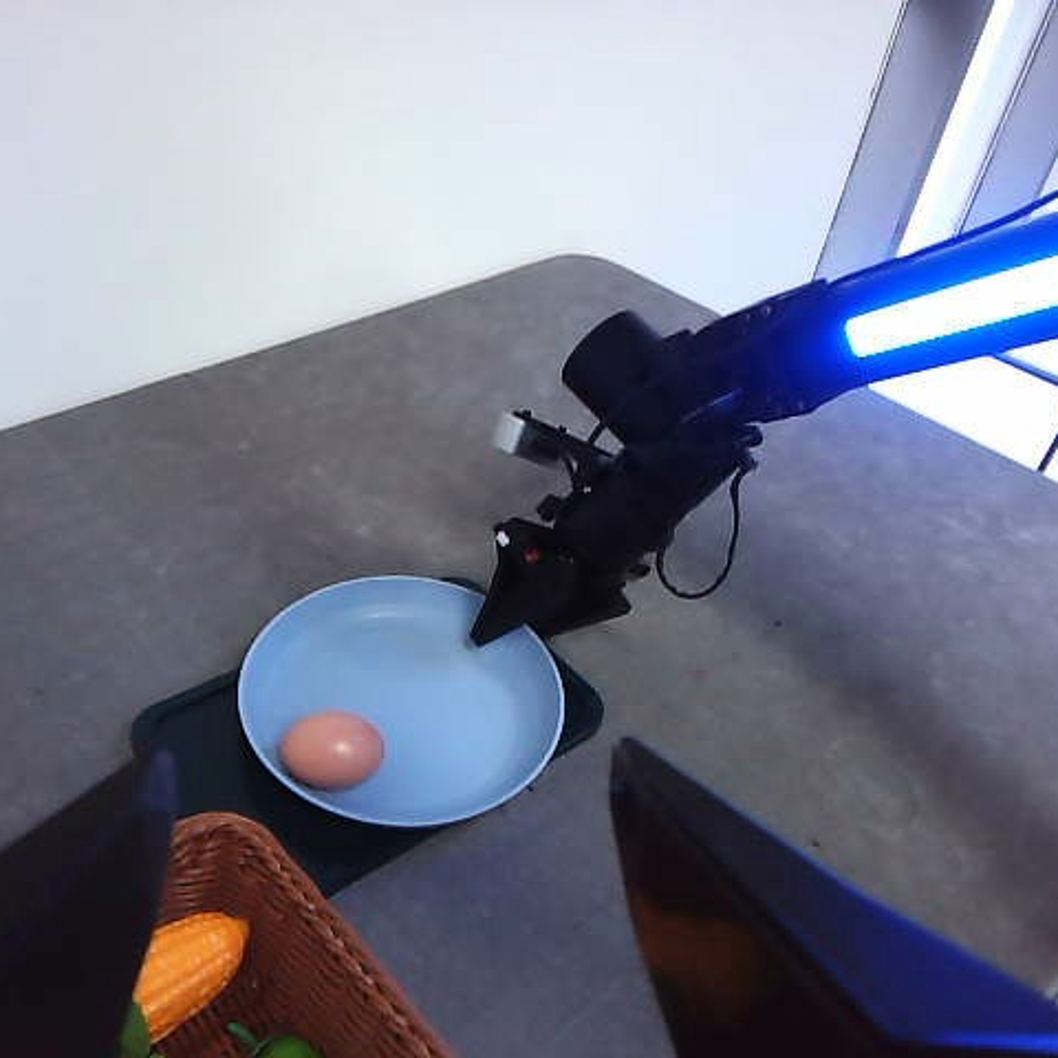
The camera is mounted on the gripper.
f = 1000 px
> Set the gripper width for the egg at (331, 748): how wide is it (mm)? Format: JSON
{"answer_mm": 59}
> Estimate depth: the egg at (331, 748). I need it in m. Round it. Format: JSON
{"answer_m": 0.57}
